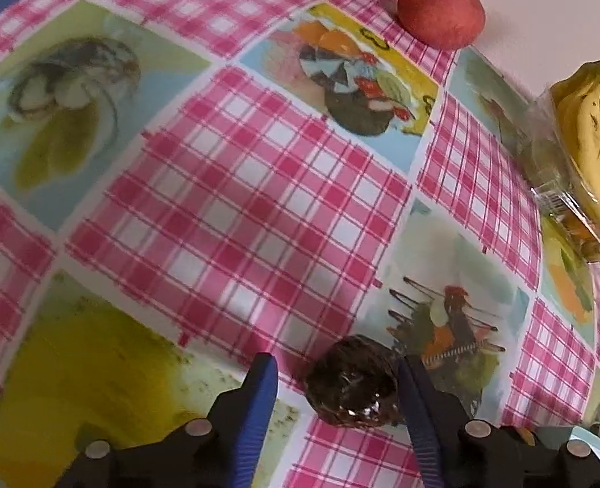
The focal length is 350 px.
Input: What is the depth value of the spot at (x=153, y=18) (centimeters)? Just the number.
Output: 16.2
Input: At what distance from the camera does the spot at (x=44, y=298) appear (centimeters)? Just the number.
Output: 10.8
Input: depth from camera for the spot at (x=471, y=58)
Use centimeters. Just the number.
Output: 29.8
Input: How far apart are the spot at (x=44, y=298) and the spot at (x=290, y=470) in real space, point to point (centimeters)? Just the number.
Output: 12.0
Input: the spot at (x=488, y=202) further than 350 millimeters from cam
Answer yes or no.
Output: no
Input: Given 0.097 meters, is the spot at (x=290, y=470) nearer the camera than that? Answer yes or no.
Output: no
